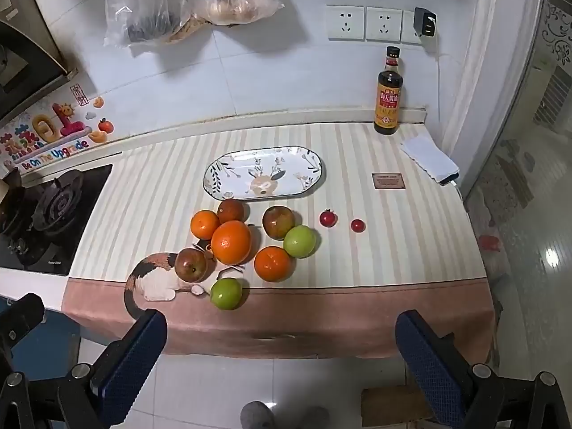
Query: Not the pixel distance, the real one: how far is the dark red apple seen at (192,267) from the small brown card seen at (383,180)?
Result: The vector from the dark red apple seen at (192,267) to the small brown card seen at (383,180) has a length of 45.1 cm.
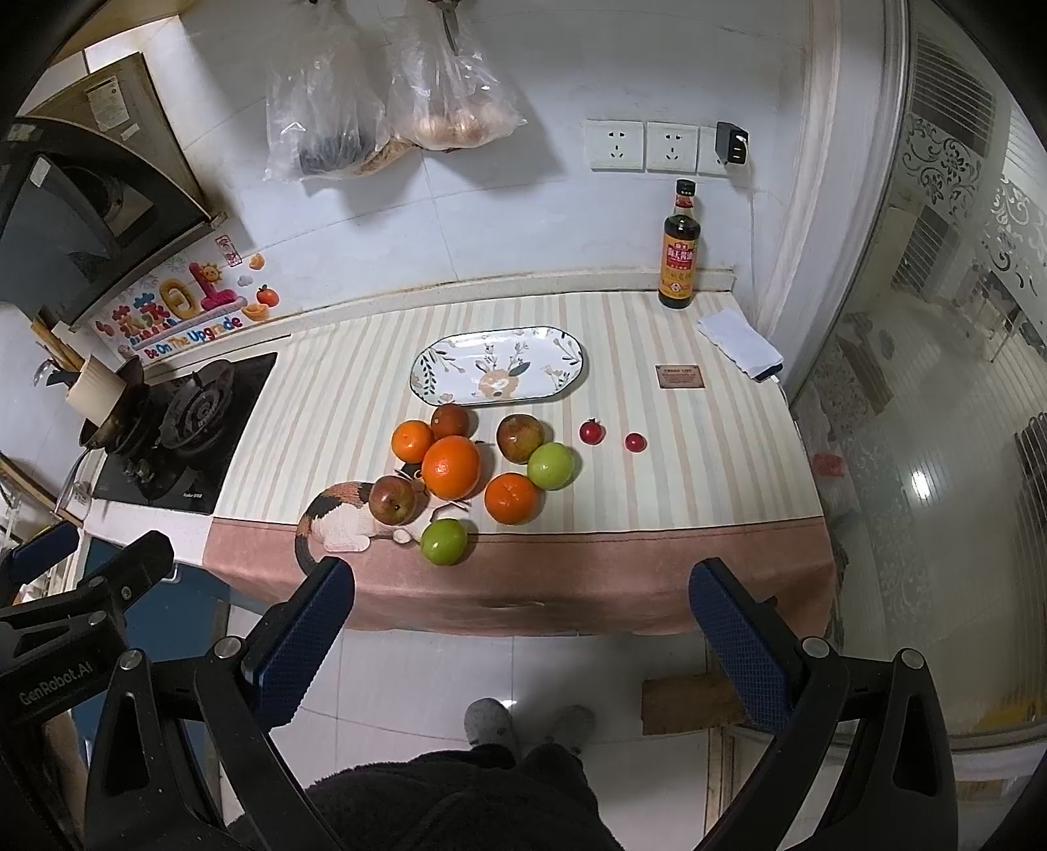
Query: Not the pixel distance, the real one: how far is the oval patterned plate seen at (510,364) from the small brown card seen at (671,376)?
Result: The vector from the oval patterned plate seen at (510,364) to the small brown card seen at (671,376) has a length of 25.7 cm.
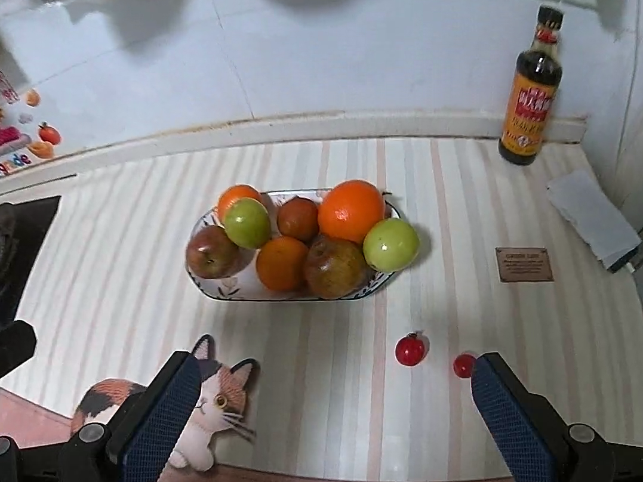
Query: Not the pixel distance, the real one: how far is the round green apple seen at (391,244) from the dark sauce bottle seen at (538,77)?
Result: The vector from the round green apple seen at (391,244) to the dark sauce bottle seen at (538,77) has a length of 28.5 cm.
